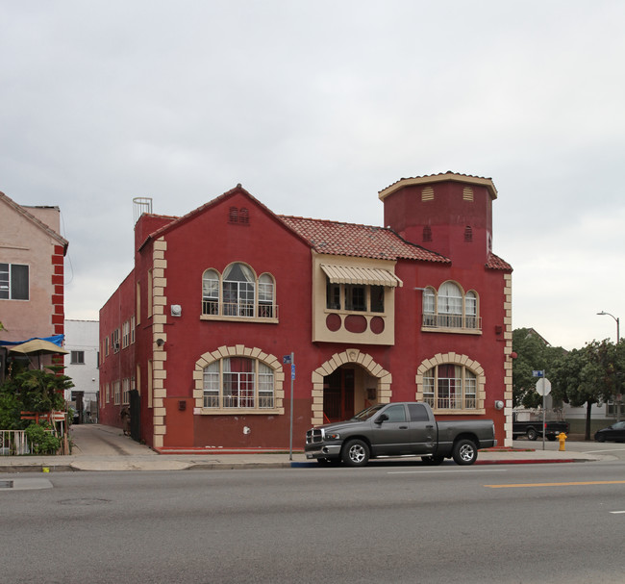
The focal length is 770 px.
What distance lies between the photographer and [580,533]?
9742mm

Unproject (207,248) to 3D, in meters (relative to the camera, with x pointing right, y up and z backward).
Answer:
(-3.48, 1.43, -25.48)

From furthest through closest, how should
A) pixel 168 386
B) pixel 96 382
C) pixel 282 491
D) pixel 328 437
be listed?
1. pixel 96 382
2. pixel 168 386
3. pixel 328 437
4. pixel 282 491

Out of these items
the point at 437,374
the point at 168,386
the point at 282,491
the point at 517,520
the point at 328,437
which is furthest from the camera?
the point at 437,374

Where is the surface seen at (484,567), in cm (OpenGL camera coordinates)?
(177, -283, -793)

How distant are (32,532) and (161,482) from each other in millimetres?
5240

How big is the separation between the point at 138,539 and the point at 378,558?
8.92 ft

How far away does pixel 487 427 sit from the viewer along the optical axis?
70.3ft

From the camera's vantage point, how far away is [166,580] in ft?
23.1

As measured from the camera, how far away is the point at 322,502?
11.7m

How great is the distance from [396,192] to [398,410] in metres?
13.5

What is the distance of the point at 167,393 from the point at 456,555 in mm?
17422

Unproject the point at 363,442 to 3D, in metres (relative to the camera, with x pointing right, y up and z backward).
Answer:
(1.31, -3.83, -19.67)

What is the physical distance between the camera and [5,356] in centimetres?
2239

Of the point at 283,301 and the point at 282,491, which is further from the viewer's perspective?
the point at 283,301

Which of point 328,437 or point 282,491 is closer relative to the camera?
point 282,491

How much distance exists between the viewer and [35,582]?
6.90 m

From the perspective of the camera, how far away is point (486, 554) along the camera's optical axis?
8477 mm

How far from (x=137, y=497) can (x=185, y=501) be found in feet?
2.76

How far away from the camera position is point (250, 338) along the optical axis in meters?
25.9

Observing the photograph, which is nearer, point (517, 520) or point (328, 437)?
point (517, 520)

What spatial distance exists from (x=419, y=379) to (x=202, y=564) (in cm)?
2173

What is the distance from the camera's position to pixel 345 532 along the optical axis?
941 cm
